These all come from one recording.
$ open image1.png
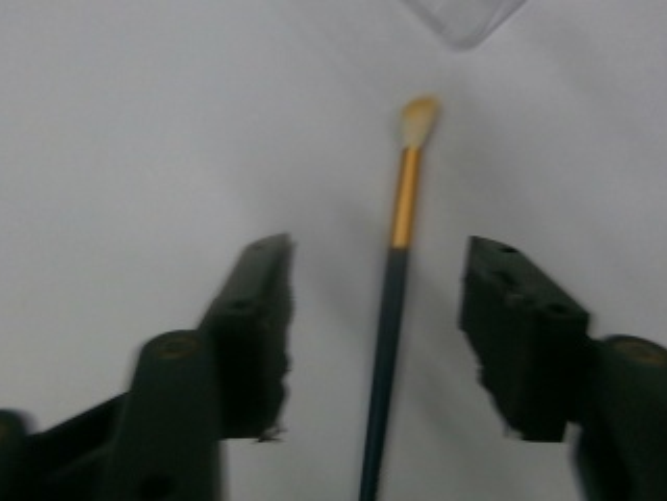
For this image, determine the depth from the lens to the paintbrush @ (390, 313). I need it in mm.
It's roughly 159 millimeters from the lens.
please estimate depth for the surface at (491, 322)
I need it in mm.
The depth is 87 millimeters.
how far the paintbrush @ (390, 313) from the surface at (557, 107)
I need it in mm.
I get 99 millimeters.
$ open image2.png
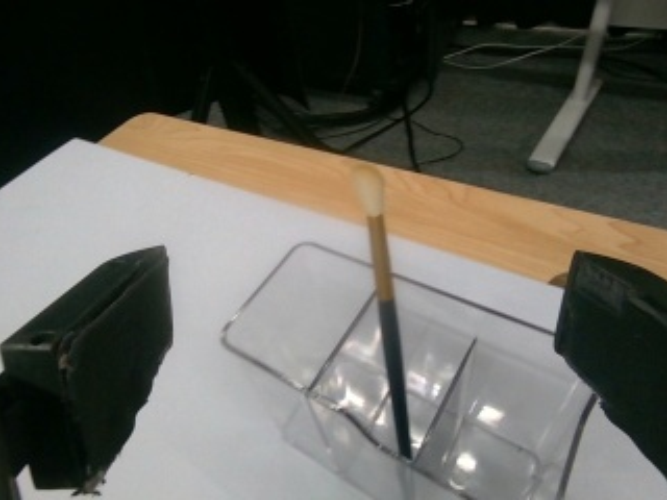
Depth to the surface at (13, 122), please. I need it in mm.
Roughly 988 millimeters.
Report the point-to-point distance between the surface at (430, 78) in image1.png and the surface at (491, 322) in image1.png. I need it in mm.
My estimate is 113 millimeters.
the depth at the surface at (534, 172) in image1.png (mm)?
About 166 millimeters from the camera.
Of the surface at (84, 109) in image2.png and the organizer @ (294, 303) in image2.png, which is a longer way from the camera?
The surface at (84, 109) in image2.png.
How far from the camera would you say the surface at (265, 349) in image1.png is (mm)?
I'd estimate 75 millimeters.
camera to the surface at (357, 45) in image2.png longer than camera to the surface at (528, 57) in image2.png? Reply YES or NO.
NO.
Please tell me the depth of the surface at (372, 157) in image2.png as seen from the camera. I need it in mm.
The surface at (372, 157) in image2.png sits about 1485 millimeters away.
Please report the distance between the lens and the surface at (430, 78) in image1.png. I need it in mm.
Roughly 169 millimeters.
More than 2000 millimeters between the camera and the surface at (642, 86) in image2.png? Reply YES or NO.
NO.
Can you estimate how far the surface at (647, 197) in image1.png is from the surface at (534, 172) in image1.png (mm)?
About 42 millimeters apart.
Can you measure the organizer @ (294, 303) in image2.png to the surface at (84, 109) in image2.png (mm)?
Best guess: 1184 millimeters.
